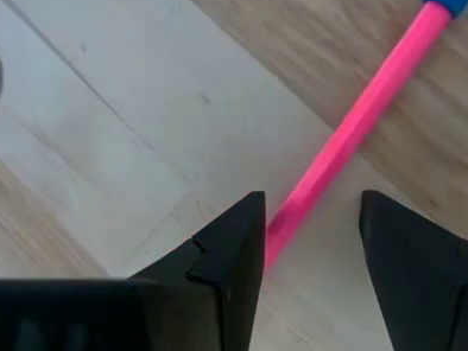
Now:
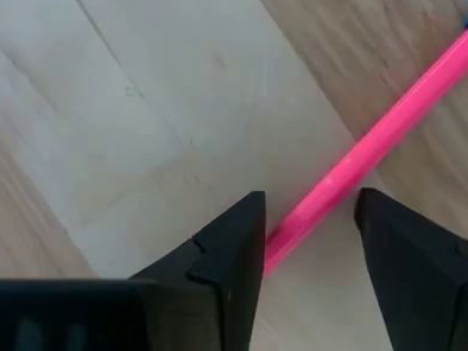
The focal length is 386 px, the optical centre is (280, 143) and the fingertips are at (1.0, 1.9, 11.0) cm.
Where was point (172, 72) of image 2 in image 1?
[169, 119]
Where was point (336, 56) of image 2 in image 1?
[308, 65]
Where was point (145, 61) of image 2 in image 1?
[144, 114]
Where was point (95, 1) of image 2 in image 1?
[93, 73]
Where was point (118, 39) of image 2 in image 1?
[118, 101]
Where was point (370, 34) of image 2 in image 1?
[336, 38]
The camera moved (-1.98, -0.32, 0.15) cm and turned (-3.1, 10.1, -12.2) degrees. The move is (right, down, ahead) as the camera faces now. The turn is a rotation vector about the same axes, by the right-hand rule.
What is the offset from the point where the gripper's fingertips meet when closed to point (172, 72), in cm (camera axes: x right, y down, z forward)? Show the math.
Same point in image 1: (169, 119)
Lens distortion: small
Corrected for the turn = (169, 119) rotated by (3.1, -10.1, 12.2) degrees = (101, 63)
Shift in x = 101 - 172 = -71 px
Pixels from centre = 101 - 280 = -179 px
Depth = (focal length * move right - pixels from centre * move ahead) / shift = (386 * (-1.98) - (-179) * 0.15) / (-71) = (-764.28 - (-26.85)) / (-71) = -737.43 / (-71) = 10.4 cm
Right of the camera = (x - centre x) * depth / focal length = (172 - 280) * 10.4 / 386 = -2.9 cm
Down from the camera = (y - centre y) * depth / focal length = (72 - 143) * 10.4 / 386 = -1.9 cm
Offset = (right, down, depth) - fingertips = (-2.9, -1.9, 10.4) - (1.0, 1.9, 11.0) = (-3.9, -3.8, -0.6) cm
Between the fingers? no
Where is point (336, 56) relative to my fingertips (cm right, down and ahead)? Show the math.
Same point in image 1: (308, 65)
Lens distortion: small
Corrected for the turn = (308, 65) rotated by (3.1, -10.1, 12.2) degrees = (259, 44)
Shift in x = 259 - 336 = -77 px
Pixels from centre = 259 - 280 = -21 px
Depth = (focal length * move right - pixels from centre * move ahead) / shift = (386 * (-1.98) - (-21) * 0.15) / (-77) = (-764.28 - (-3.15)) / (-77) = -761.13 / (-77) = 9.9 cm
Right of the camera = (x - centre x) * depth / focal length = (336 - 280) * 9.9 / 386 = 1.4 cm
Down from the camera = (y - centre y) * depth / focal length = (56 - 143) * 9.9 / 386 = -2.2 cm
Offset = (right, down, depth) - fingertips = (1.4, -2.2, 9.9) - (1.0, 1.9, 11.0) = (0.4, -4.1, -1.1) cm
Between the fingers? no
